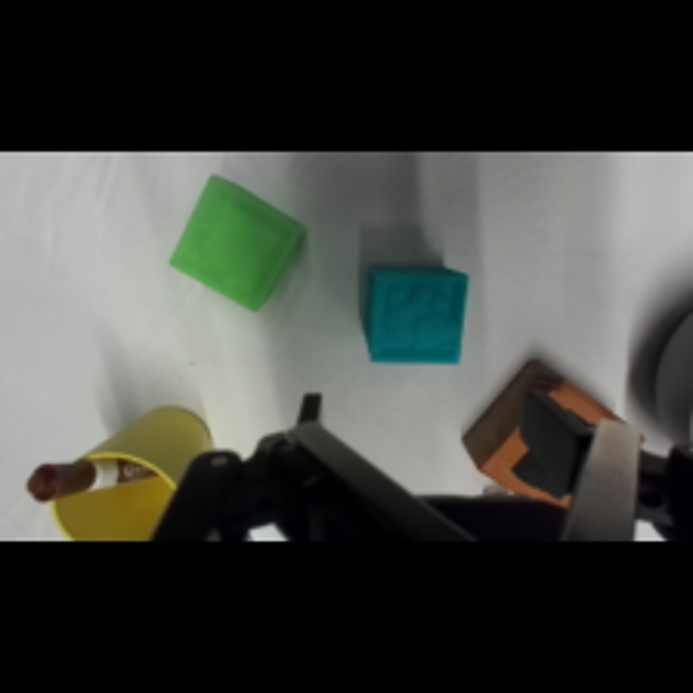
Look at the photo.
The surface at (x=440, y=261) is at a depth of 26.5cm.
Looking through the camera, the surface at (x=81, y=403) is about 29.0cm away.
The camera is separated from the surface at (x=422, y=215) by 25.7cm.
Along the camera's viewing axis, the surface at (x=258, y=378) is 28.7cm out.
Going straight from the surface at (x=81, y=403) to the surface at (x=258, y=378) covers 13.9cm.
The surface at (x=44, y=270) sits 26.2cm from the camera.
